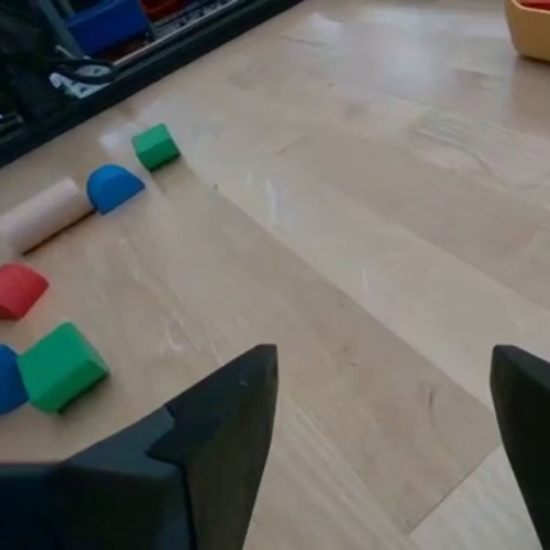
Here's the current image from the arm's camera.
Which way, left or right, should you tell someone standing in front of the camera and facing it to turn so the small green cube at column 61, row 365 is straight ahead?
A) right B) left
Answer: A) right
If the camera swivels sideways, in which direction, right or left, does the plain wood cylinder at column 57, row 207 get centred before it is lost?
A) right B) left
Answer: B) left
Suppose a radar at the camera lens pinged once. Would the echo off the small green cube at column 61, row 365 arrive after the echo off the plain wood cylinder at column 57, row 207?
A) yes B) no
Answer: B) no
